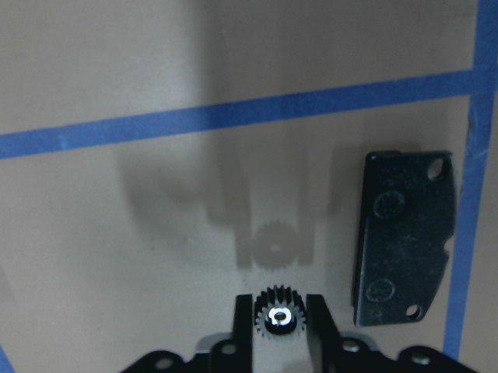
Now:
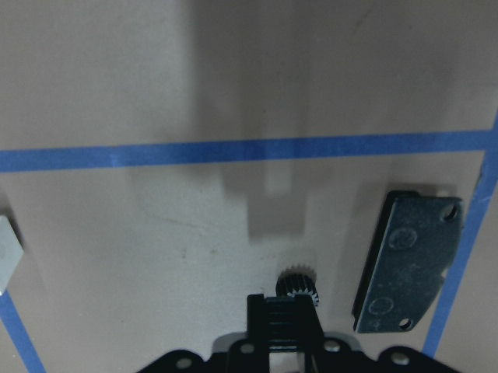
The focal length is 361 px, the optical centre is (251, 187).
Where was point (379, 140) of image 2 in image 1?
[344, 93]
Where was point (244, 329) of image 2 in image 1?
[230, 330]
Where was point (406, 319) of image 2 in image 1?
[414, 307]
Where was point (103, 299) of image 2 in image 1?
[74, 303]
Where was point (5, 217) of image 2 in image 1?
out of view
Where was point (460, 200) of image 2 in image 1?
[449, 153]
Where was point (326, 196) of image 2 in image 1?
[297, 165]
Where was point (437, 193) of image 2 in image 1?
[421, 149]
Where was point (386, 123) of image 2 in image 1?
[348, 73]
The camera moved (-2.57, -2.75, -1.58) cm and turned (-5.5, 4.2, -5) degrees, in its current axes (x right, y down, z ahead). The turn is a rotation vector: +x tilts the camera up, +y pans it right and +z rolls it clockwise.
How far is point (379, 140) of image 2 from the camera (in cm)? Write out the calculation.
Same point in image 1: (344, 93)
Lens distortion: small
Without the rotation = (344, 93) rotated by (5.5, -4.2, 5) degrees = (328, 64)
Parallax in y = 64 − 140 = -76 px
Pixels from centre = 64 − 187 = -123 px
Depth = (focal length × move down − pixels from centre × move ahead) / parallax = (361 × (-2.75) − (-123) × (-1.58)) / (-76) = (-992.75 − 194.34) / (-76) = -1187.09 / (-76) = 15.6 cm
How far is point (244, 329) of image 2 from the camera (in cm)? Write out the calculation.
Same point in image 1: (230, 330)
Lens distortion: small
Without the rotation = (230, 330) rotated by (5.5, -4.2, 5) degrees = (194, 289)
Parallax in x = 194 − 244 = -50 px
Pixels from centre = 194 − 251 = -57 px
Depth = (focal length × move right − pixels from centre × move ahead) / parallax = (361 × (-2.57) − (-57) × (-1.58)) / (-50) = (-927.77 − 90.06) / (-50) = -1017.83 / (-50) = 20.4 cm
